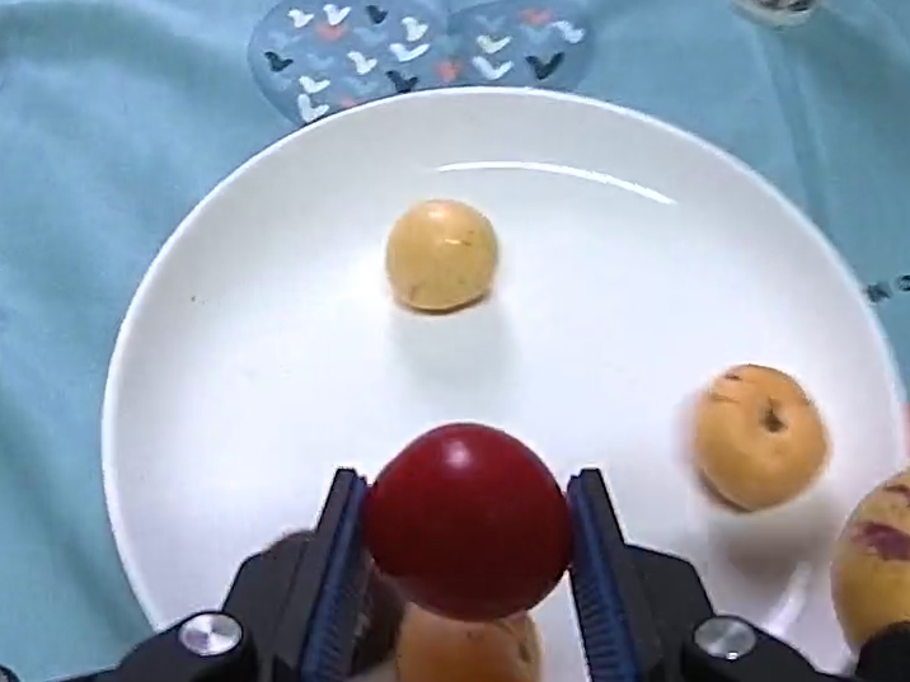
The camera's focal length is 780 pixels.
If someone looked at this image through the back of the sheet, on which side of the red tomato at column 469, row 537 would they see the orange-tan fruit at column 759, row 436, left or right?
Left

To slide the orange-tan fruit at column 759, row 436 until it touches the pale round fruit at column 441, row 255, which way, left or right, must the orange-tan fruit at column 759, row 436 be pushed as seen in the image?
Left

Would the camera flash's light be stronger by the time it reached the red tomato at column 469, row 537 than at the pale round fruit at column 441, row 255?
Yes

Printing this photo line by line beginning at the top, would the pale round fruit at column 441, row 255 start printing earlier than the orange-tan fruit at column 759, row 436?
Yes

